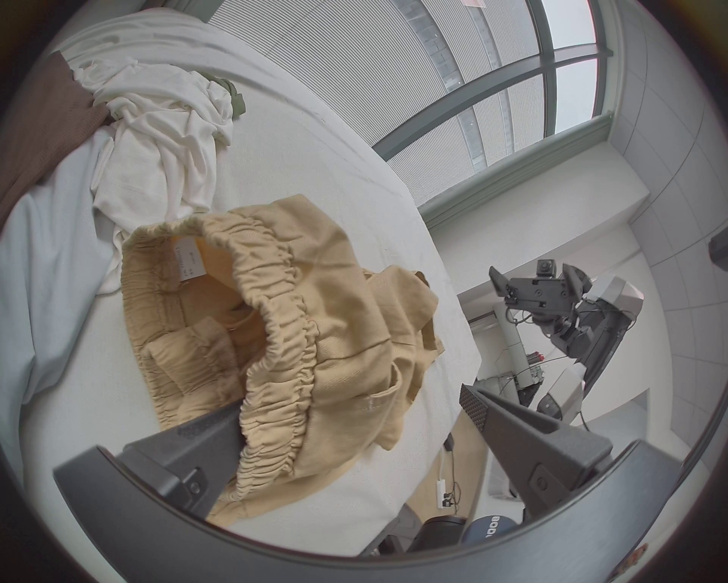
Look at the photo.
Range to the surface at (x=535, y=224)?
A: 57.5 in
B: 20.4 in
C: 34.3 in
A
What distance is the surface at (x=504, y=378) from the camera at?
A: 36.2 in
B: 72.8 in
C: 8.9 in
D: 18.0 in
B
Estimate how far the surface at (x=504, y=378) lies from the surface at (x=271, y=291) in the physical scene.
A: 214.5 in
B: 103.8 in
B
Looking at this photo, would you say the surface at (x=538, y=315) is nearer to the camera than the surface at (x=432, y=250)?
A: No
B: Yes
B
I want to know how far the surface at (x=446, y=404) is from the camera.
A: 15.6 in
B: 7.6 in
A
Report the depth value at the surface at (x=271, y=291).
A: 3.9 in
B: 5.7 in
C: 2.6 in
C
